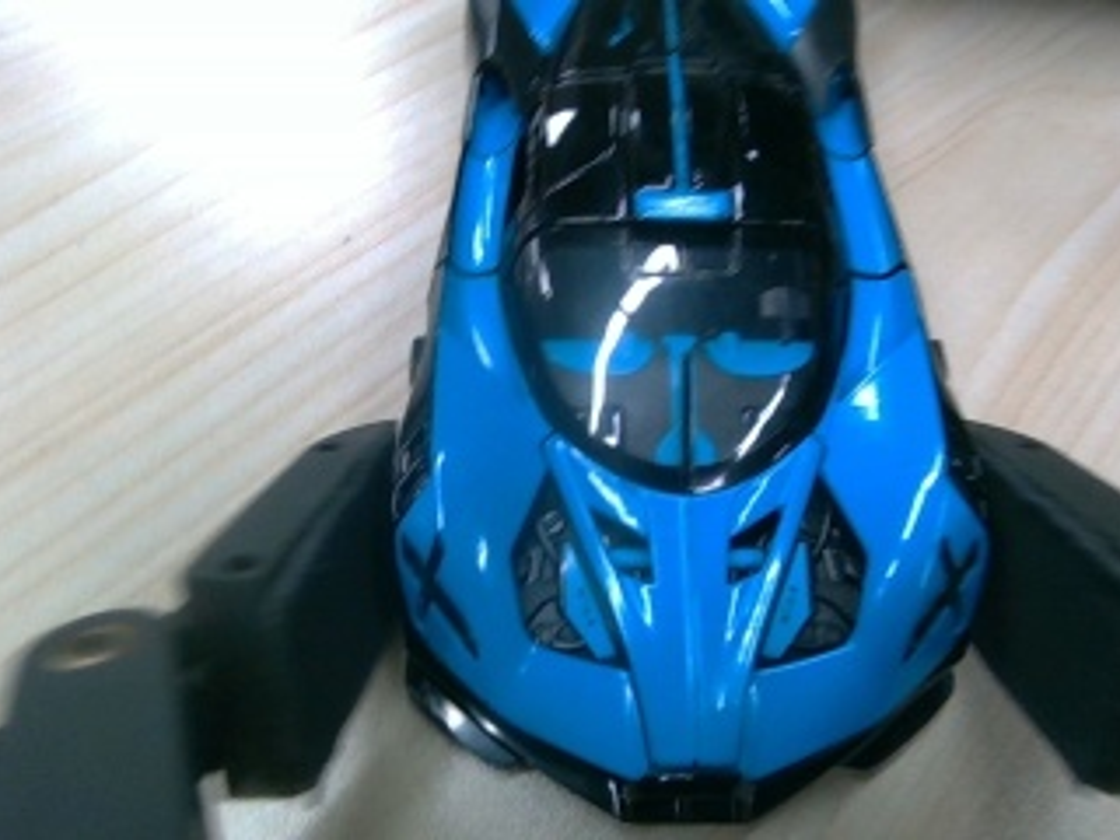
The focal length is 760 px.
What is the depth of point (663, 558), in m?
0.07
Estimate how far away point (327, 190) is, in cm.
14.1
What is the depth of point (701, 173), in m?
0.09
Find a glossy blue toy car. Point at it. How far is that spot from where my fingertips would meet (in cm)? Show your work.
Where the fingertips would meet: at (660, 470), depth ≈ 11.4 cm
Glossy blue toy car: at (691, 540), depth ≈ 7.6 cm
Forward = object depth − fingertip depth = 7.6 − 11.4 = -3.8 cm
Right of the fingertips ≈ 0.0 cm
Down from the fingertips ≈ 0.5 cm
Total distance = √(forward² + right² + down²) = √((-3.8)² + 0.0² + 0.5²) = 3.8 cm
